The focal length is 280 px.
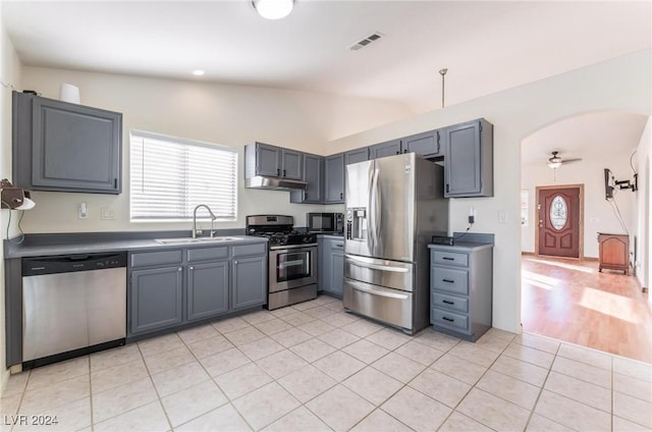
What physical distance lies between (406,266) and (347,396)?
1.41 meters

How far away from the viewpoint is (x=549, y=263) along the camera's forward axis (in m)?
7.03

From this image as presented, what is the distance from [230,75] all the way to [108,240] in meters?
2.32

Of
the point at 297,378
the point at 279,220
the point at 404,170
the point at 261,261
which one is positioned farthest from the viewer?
the point at 279,220

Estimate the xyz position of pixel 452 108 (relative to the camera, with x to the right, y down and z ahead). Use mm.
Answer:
(1529, -1296, 3410)

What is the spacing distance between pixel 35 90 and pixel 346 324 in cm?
387

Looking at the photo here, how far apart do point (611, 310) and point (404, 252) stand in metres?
3.04

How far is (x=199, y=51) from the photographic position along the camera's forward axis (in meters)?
2.76

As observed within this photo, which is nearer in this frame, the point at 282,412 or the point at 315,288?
the point at 282,412

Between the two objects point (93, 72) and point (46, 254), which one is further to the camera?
point (93, 72)

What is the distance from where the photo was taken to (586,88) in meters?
2.57

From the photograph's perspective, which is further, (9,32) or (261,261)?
(261,261)

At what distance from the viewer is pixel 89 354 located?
7.97 feet

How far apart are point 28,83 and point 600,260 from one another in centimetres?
954

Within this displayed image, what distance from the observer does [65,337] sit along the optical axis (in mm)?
2299

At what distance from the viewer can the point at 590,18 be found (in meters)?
2.56

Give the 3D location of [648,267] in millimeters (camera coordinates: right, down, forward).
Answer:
(4841, 772, 4246)

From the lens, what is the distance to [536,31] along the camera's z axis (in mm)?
2836

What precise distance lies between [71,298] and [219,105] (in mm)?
2684

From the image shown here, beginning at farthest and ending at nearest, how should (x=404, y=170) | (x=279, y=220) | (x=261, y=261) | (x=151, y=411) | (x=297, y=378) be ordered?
(x=279, y=220), (x=261, y=261), (x=404, y=170), (x=297, y=378), (x=151, y=411)

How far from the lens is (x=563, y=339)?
2787 mm

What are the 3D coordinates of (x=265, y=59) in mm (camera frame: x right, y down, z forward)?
(-661, -1706, 3086)

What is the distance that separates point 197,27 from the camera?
236 centimetres
